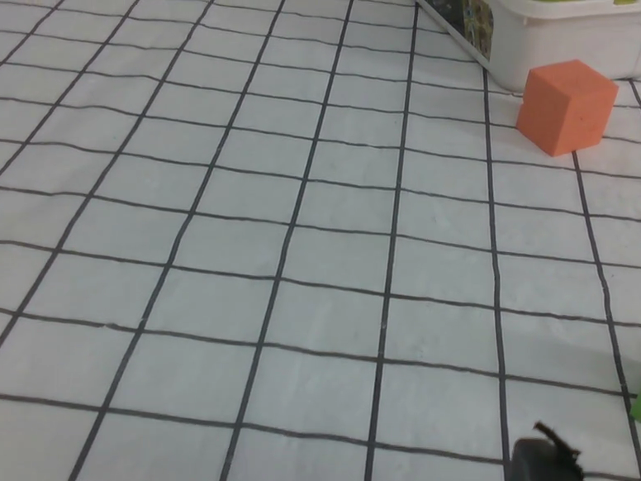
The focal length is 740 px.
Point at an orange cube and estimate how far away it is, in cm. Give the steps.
Pixel: (567, 100)
Endpoints: (551, 155), (579, 60)
Apparent size = √((579 − 551)² + (155 − 60)²) = 99 px
True size ≈ 5.6 cm
Distance = focal length × true size / apparent size = 740 × 5.6 / 99 = 41.9 cm
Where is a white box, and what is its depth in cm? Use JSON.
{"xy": [523, 34], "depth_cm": 42.9}
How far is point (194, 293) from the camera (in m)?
0.31
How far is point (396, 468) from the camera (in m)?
0.25
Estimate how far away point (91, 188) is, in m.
0.35
